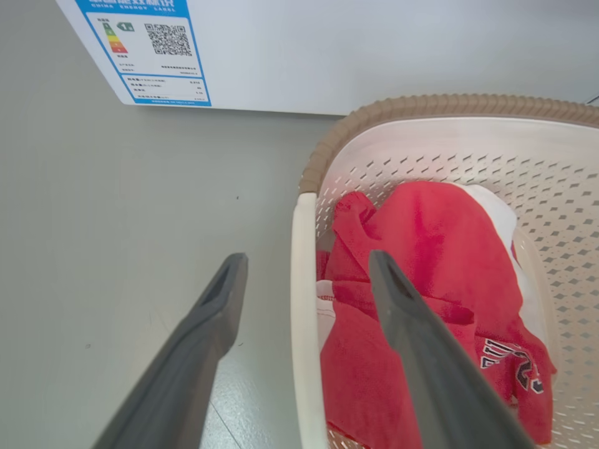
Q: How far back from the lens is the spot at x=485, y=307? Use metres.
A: It's roughly 0.239 meters from the lens.
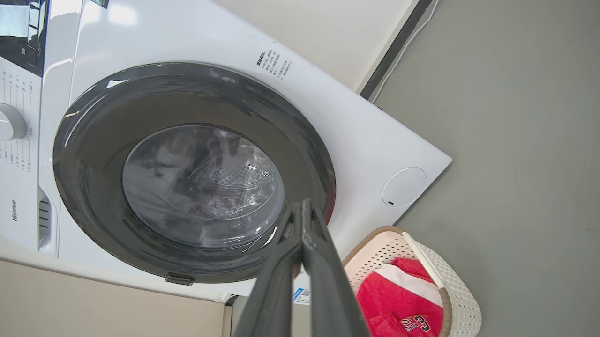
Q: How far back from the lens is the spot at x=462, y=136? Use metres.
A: It's roughly 0.625 meters from the lens.
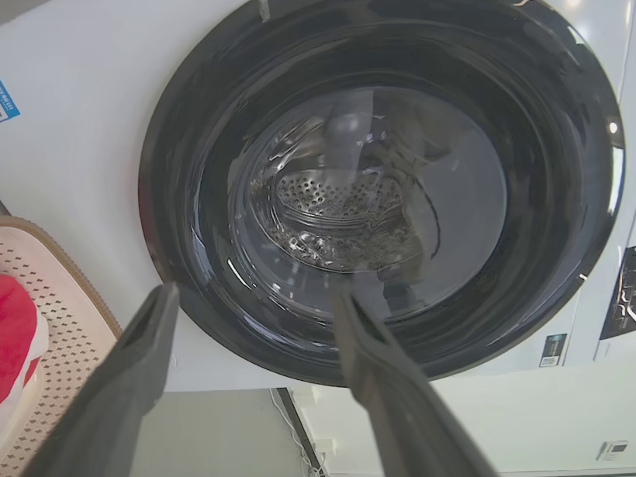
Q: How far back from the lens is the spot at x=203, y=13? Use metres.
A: It's roughly 0.382 meters from the lens.
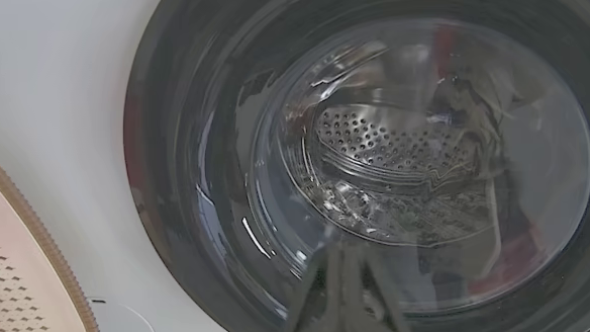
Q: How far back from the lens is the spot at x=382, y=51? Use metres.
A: It's roughly 0.458 meters from the lens.
